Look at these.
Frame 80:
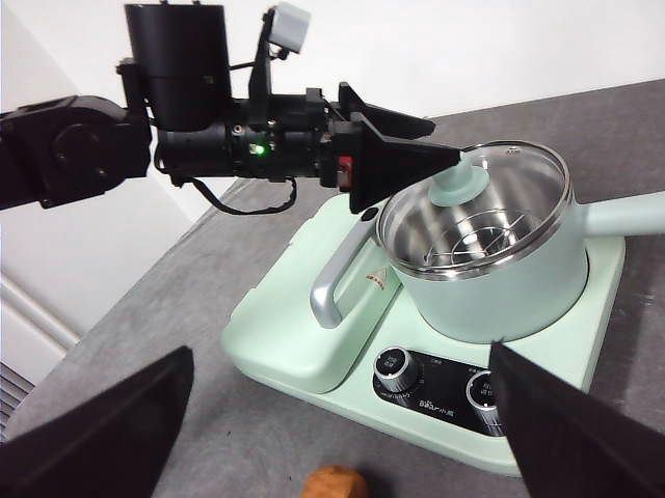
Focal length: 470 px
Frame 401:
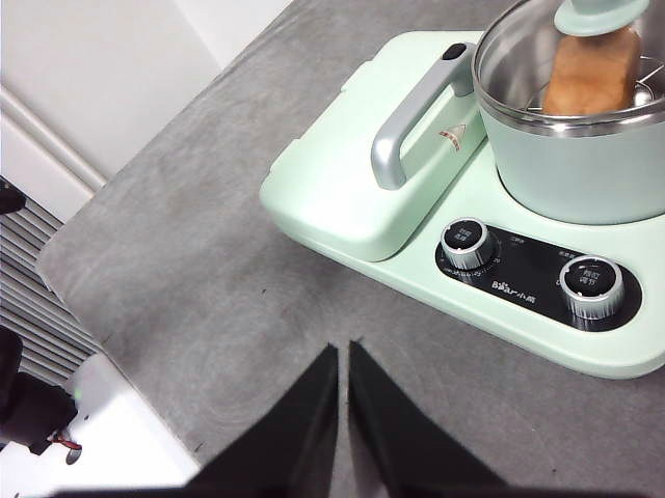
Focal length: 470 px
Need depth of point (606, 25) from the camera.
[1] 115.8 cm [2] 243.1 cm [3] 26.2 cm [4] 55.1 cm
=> 3
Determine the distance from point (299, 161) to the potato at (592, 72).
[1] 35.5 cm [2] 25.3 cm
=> 2
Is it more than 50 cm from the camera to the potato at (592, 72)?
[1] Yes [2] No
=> 2
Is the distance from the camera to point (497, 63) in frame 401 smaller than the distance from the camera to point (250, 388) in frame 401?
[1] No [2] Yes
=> 2
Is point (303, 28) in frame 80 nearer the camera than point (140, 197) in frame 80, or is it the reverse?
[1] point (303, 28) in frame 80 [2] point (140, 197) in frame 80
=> 1
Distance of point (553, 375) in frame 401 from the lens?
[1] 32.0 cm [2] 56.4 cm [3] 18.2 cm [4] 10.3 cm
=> 1
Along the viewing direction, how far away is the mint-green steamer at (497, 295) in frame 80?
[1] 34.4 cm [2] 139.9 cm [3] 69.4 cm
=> 1
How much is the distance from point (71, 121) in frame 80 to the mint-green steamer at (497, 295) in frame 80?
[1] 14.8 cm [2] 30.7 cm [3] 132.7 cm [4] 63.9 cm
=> 2
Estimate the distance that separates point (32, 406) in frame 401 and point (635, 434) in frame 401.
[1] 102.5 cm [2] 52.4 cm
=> 2
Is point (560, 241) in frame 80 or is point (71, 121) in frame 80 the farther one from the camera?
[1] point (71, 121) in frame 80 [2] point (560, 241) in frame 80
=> 2
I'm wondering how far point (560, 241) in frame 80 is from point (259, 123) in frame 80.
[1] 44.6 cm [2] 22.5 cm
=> 2
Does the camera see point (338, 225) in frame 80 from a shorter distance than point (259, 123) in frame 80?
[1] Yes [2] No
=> 2
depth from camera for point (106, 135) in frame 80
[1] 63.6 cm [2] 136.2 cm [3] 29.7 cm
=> 3
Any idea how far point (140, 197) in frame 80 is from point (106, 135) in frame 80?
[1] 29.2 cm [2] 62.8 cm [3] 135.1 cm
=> 3
